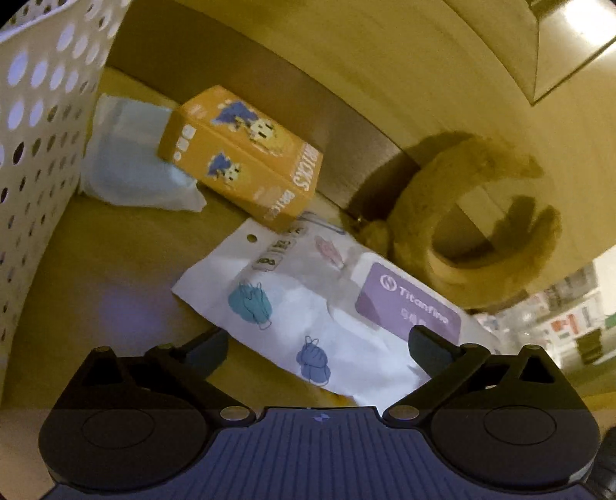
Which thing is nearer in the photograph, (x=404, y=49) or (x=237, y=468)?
(x=237, y=468)

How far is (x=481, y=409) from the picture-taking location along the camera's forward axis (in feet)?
0.175

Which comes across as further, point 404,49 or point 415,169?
point 415,169

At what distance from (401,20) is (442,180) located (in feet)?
0.422

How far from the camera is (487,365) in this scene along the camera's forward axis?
0.260 feet

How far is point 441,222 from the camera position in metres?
0.270

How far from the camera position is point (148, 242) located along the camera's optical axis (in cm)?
14.7

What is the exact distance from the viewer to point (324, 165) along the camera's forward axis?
246 mm

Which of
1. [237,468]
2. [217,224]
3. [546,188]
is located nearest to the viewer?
[237,468]

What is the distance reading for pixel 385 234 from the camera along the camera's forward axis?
244mm

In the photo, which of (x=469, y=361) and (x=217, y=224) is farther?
(x=217, y=224)

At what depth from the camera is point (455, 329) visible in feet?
0.601

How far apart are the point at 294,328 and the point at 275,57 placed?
0.195m

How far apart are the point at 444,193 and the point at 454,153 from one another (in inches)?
1.33

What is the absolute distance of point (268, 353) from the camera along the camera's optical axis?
14.8 cm

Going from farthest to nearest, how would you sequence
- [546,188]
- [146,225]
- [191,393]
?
[546,188] > [146,225] > [191,393]

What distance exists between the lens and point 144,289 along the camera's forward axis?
134 mm

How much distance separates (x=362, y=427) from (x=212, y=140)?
0.572 ft

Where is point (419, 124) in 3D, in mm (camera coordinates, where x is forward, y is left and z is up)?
(203, -80, 109)

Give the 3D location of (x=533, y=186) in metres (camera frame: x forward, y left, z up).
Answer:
(0.214, -0.206, 0.072)

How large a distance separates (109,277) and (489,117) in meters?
0.285

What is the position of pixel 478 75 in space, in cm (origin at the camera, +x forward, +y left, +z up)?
(16.0, -12.0, 14.0)

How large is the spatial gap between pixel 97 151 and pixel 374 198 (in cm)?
23.7
